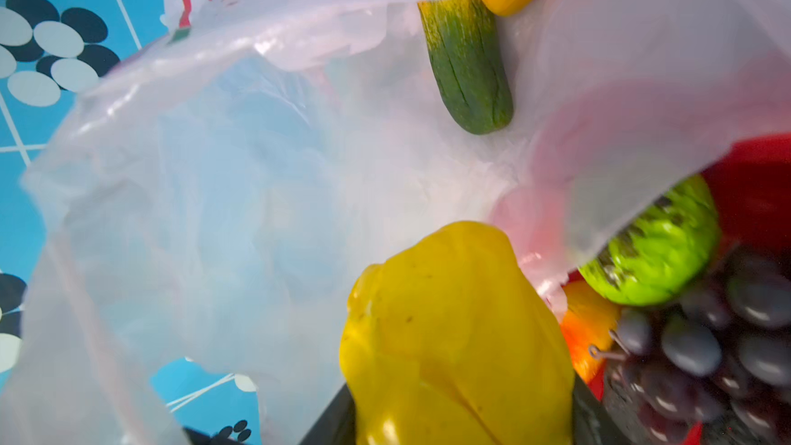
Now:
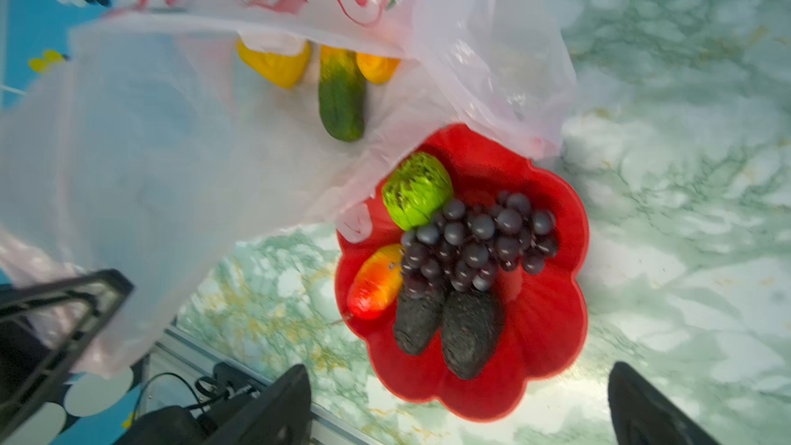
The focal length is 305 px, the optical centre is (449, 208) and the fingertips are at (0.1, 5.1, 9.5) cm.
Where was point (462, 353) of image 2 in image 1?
out of view
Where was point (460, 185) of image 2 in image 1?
[726, 185]
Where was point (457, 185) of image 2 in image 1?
[721, 195]
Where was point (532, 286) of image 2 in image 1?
out of view
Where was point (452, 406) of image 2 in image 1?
out of view
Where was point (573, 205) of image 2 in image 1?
out of view
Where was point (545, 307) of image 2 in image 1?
out of view
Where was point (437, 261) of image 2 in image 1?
[717, 396]
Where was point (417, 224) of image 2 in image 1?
[651, 307]
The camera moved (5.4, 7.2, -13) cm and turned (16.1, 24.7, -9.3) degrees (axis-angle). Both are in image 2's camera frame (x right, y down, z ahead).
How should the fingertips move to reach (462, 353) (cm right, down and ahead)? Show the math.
Same point in image 1: out of view, so can't triangulate
Depth by eye ≈ 25.3 cm
Right of the camera ≈ 1.0 cm
Down from the camera ≈ 11.3 cm
Offset = (right, down, depth) − fingertips = (1.0, 11.3, 25.3) − (0.1, 5.1, 9.5) = (0.9, 6.2, 15.8) cm
Between the fingers? no
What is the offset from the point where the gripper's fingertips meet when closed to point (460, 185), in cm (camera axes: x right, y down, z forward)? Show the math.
Same point in image 1: (726, 185)
Lens distortion: small
With the camera's turn undone = (726, 185) rotated by (-16.1, -24.7, 9.3) degrees = (544, 295)
Shift in y = 295 − 185 = 110 px
Pixels from centre = 295 − 208 = 87 px
Depth = (focal length × move down − pixels from centre × move ahead) ÷ shift = (305 × 7.2 − 87 × (-13)) ÷ 110 = (2196 − (-1131)) ÷ 110 = 3327 ÷ 110 = 30.2 cm
Right of the camera ≈ 1.1 cm
Down from the camera ≈ -2.1 cm
Offset = (right, down, depth) − fingertips = (1.1, -2.1, 30.2) − (0.1, 5.1, 9.5) = (1.0, -7.2, 20.7) cm
Between the fingers? no
